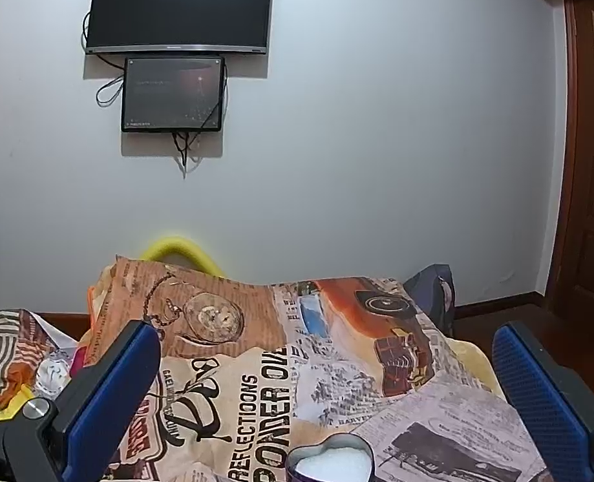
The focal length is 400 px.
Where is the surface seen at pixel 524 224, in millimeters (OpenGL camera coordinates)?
(1292, 77, -2005)

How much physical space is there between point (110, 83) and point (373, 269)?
1.400 metres

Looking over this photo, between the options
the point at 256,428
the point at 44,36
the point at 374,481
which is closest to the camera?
the point at 374,481

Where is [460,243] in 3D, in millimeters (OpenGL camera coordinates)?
(831, -23, -1911)

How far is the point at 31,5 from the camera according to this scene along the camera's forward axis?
45.75 inches

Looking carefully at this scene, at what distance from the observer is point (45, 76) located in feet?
4.175

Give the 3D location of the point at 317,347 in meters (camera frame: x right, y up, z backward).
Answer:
(0.038, -0.211, -0.770)

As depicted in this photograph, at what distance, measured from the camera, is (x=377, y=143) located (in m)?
1.673

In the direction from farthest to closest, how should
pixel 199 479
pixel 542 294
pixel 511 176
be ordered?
pixel 542 294
pixel 511 176
pixel 199 479

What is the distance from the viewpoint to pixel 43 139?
1.336 metres

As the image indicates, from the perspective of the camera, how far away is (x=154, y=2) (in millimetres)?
1249

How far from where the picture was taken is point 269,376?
1.889 feet

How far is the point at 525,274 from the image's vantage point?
6.918 feet

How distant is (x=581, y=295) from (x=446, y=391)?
5.927 feet

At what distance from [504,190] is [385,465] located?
187.7 cm

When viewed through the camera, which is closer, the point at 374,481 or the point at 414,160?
the point at 374,481

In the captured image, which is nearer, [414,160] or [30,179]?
[30,179]

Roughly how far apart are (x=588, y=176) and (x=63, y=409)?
91.65 inches

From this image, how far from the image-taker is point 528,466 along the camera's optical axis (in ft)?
1.194

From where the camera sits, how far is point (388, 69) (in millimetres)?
1600

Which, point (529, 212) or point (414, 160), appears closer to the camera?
point (414, 160)

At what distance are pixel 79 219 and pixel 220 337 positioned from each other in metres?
1.047

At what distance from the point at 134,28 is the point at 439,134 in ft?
4.633
